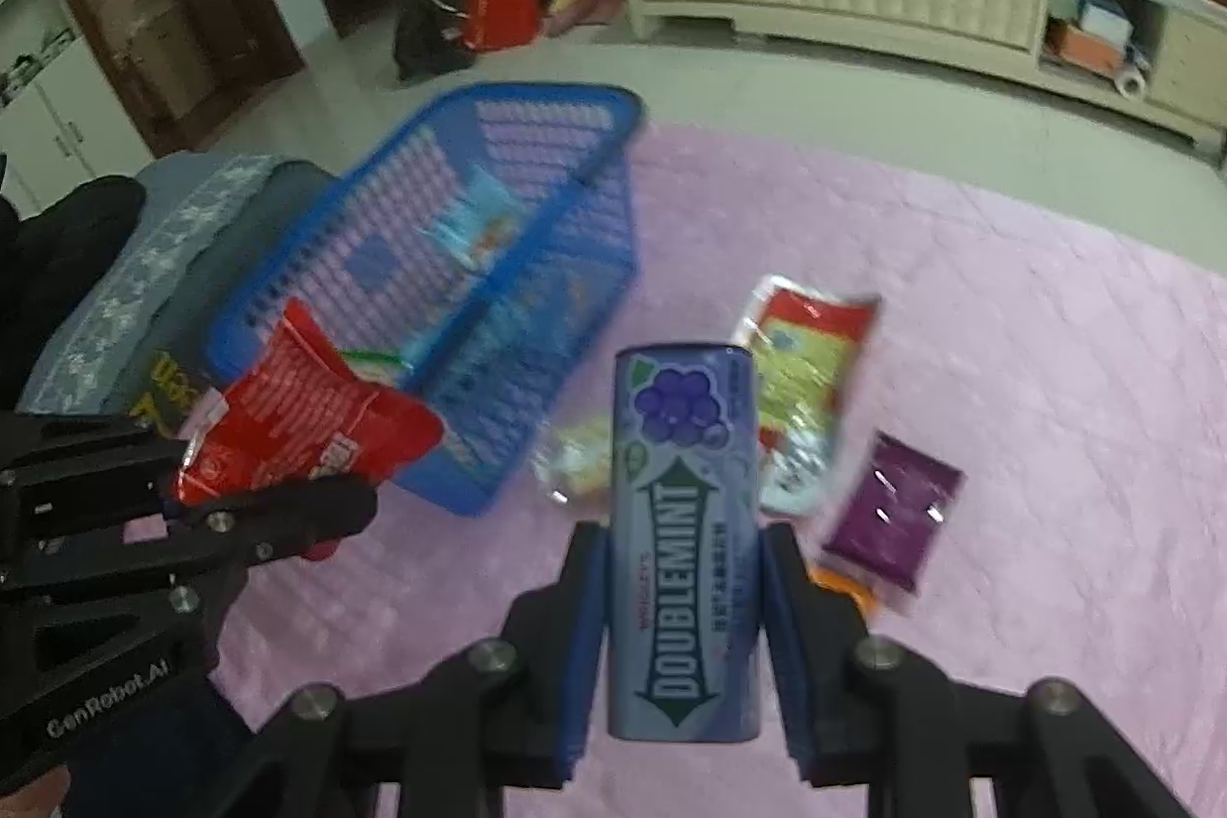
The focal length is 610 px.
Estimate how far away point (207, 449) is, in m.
0.135
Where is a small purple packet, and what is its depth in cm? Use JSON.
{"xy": [907, 490], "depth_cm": 29.1}
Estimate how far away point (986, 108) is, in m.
1.193
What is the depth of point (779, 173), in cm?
45.6
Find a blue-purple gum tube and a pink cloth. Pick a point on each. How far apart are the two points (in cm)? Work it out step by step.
Blue-purple gum tube: pixel (687, 548), depth ≈ 10.6 cm
Pink cloth: pixel (1155, 383), depth ≈ 30.7 cm
Gap in the image plane ≈ 30.8 cm
Depth gap = 30.7 - 10.6 = 20.1 cm
Total distance = √(gap in the image plane² + depth gap²) = √(30.8² + 20.1²) = 36.8 cm
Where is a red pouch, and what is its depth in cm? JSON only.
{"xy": [295, 418], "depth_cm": 14.6}
